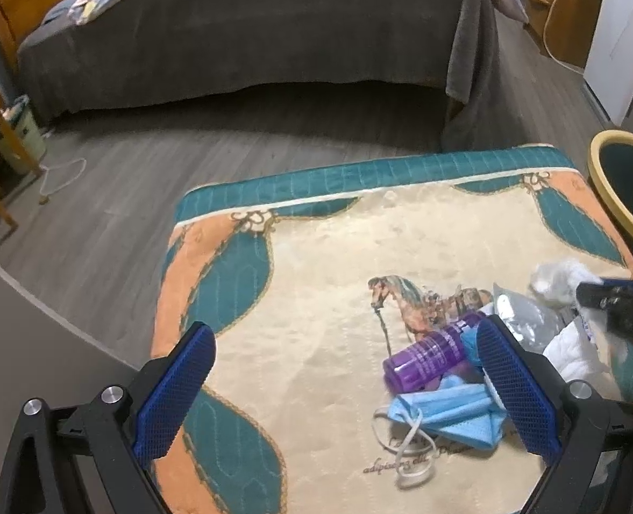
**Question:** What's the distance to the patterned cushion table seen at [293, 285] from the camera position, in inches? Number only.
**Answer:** 11.9

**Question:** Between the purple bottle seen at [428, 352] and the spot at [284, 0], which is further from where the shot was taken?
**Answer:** spot at [284, 0]

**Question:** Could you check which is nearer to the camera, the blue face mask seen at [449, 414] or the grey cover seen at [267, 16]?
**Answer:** blue face mask

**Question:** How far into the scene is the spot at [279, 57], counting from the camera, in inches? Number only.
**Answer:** 26.9

